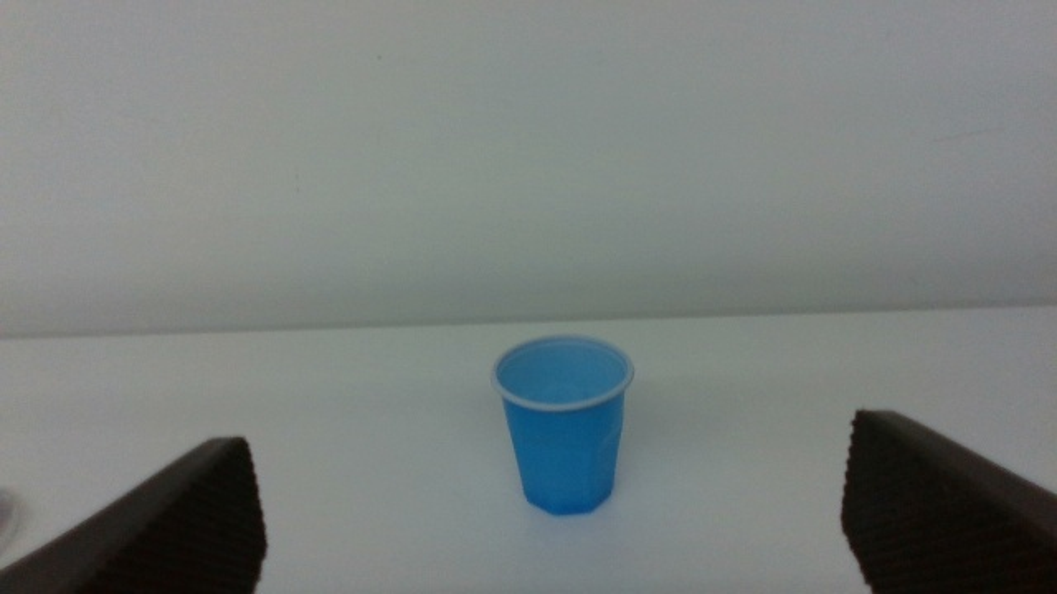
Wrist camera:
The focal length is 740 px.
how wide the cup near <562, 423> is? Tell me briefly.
The span of the cup near <562, 423> from edge to edge is 57 mm.

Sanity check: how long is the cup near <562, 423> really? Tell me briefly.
In real life, the cup near <562, 423> is about 89 mm long.

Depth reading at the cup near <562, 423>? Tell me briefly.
Relative to the camera, the cup near <562, 423> sits at a depth of 343 mm.

